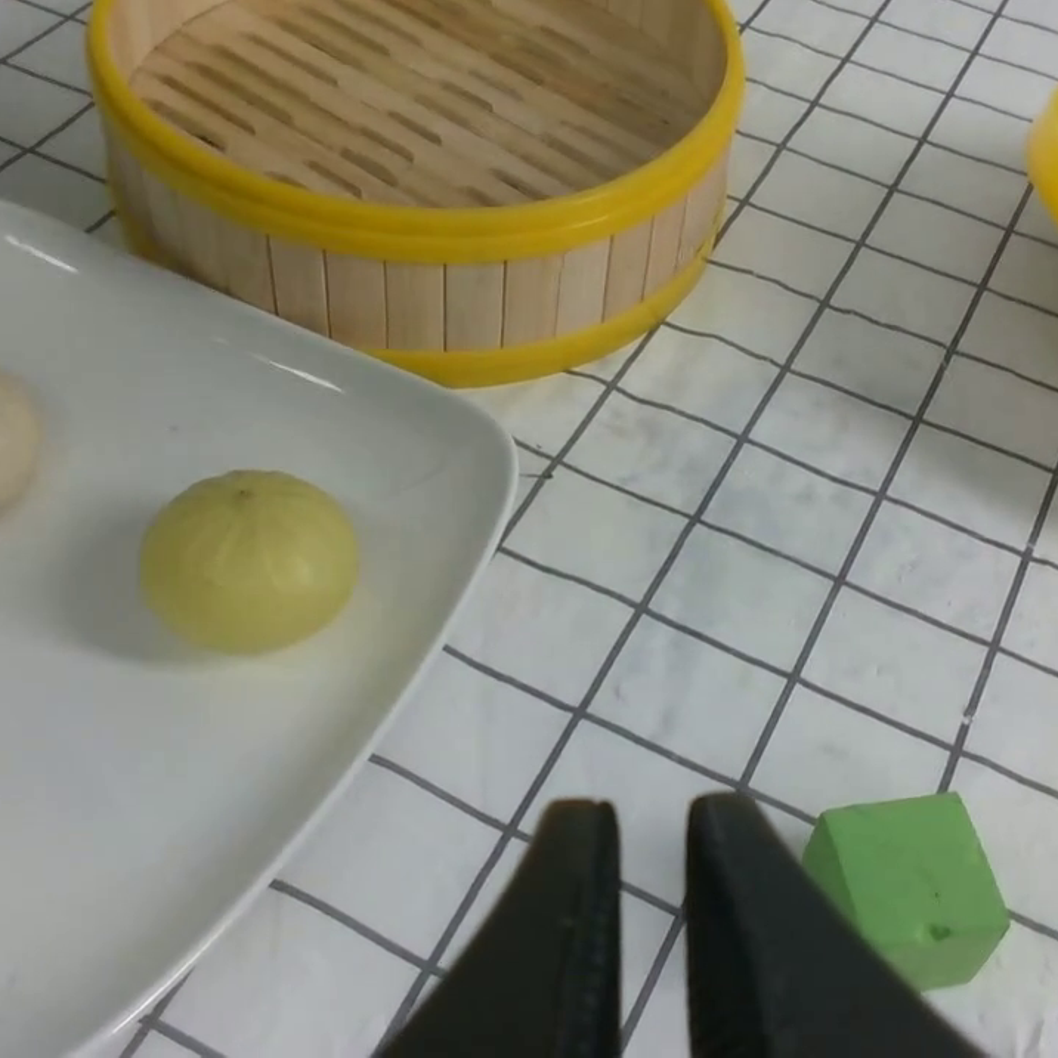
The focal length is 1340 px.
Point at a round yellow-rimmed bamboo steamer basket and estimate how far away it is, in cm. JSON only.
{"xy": [418, 166], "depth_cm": 46.6}
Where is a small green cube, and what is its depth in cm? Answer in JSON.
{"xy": [897, 868], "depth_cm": 30.9}
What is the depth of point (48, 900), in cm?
31.6
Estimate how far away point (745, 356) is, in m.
0.472
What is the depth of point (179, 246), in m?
0.432
